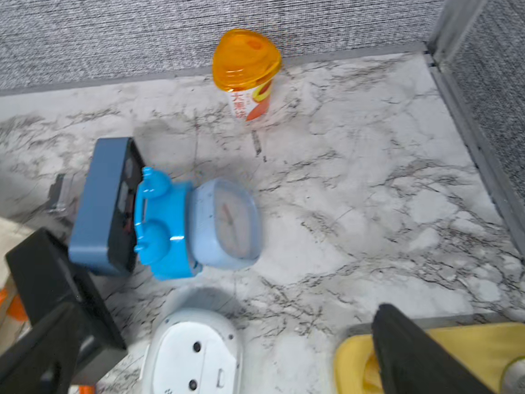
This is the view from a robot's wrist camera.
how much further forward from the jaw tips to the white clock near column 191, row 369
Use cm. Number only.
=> 12.2
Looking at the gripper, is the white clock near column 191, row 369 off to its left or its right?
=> left
